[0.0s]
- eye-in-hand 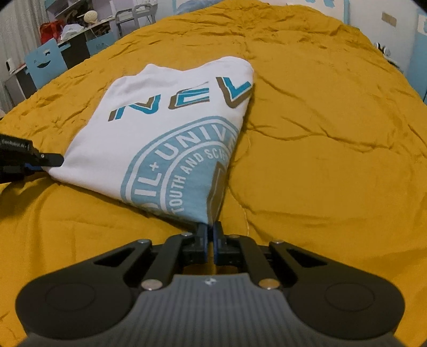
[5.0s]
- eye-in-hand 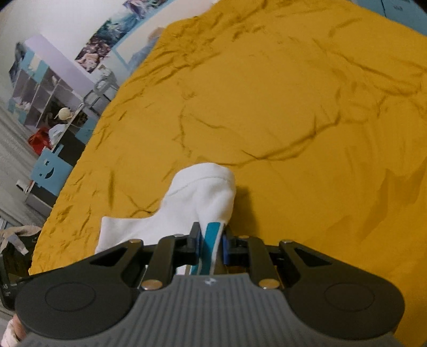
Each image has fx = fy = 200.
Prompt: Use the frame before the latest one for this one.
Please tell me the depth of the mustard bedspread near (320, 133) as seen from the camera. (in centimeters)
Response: about 22.2 cm

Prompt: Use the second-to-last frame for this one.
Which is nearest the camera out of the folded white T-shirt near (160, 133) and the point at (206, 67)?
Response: the folded white T-shirt near (160, 133)

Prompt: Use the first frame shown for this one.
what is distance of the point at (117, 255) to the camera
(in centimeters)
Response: about 7.7 cm

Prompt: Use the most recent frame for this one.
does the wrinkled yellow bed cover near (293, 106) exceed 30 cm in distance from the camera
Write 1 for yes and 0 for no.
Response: 0

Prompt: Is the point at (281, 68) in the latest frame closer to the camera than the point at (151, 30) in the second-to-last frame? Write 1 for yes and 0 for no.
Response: 1

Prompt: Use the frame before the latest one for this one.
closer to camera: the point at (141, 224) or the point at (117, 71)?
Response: the point at (141, 224)

